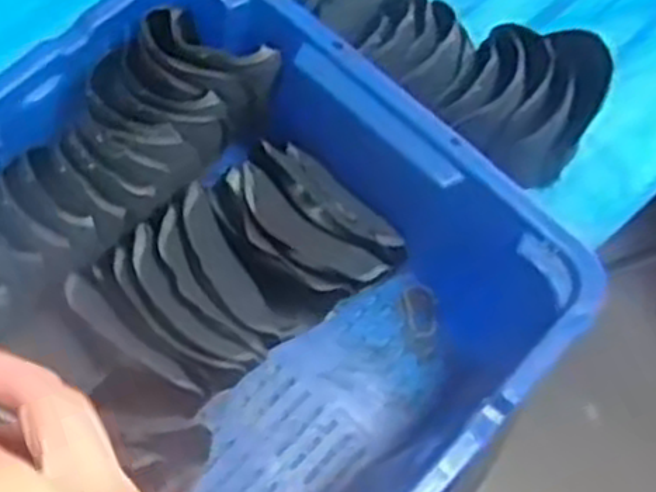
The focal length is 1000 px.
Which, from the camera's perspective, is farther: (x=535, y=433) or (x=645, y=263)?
(x=535, y=433)

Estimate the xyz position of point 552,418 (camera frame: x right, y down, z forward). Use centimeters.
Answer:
(42.0, 33.0, 201.2)

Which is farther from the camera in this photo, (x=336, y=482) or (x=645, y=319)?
(x=645, y=319)

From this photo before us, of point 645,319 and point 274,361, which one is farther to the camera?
point 645,319

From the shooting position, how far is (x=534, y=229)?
2.537ft

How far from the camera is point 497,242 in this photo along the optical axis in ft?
2.595

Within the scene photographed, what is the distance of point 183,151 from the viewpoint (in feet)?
2.634

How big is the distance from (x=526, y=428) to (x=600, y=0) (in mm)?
1100

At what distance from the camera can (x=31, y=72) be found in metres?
0.760

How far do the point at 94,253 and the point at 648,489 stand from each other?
1500mm

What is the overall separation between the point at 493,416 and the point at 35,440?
42.5 cm

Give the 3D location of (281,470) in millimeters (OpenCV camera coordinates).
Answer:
(-39, 183, 819)

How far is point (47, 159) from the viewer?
2.434 ft

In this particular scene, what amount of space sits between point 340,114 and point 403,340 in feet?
0.677

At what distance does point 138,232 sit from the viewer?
77.4cm

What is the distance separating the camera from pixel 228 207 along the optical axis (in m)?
0.795

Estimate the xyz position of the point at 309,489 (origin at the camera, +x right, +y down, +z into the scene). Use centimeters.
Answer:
(-1.6, 19.9, 82.4)

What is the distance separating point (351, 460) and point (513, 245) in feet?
0.731

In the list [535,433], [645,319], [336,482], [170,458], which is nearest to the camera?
[170,458]

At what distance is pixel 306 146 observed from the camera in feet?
2.803

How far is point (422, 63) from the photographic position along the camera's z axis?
0.869m

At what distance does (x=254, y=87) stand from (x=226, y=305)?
187mm

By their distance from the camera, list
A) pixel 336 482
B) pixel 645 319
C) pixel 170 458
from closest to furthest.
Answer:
pixel 170 458 < pixel 336 482 < pixel 645 319
